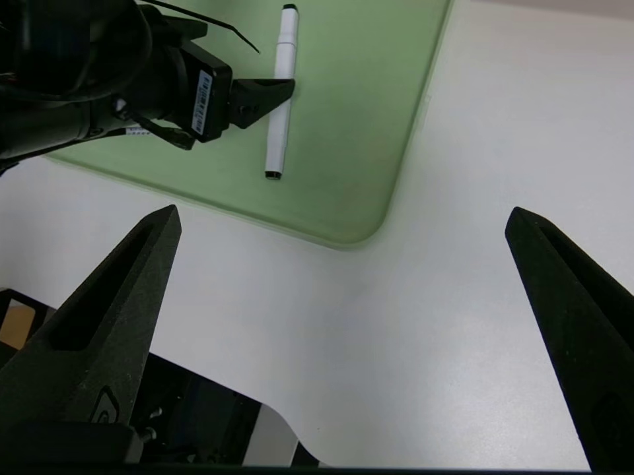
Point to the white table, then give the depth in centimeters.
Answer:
(473, 297), 32.5 centimeters

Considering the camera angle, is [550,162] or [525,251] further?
[550,162]

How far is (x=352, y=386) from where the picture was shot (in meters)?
0.340

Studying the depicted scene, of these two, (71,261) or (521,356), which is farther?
(71,261)

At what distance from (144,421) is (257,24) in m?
0.451

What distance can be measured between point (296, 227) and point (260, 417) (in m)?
0.226

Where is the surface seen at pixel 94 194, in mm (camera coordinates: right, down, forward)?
(-222, -42, 418)

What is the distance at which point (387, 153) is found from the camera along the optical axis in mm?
349

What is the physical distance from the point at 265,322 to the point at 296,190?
0.377ft

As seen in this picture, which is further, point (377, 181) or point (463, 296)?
point (377, 181)

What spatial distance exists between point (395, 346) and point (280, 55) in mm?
258

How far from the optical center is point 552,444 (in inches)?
11.91

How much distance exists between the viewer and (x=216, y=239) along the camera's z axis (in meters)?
0.381

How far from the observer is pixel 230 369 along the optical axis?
0.366 m

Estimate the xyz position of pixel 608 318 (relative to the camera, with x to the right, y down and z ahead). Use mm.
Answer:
(53, 15, 79)

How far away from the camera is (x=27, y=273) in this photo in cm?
43.0

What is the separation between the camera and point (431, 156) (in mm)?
343

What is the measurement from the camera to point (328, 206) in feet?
1.171
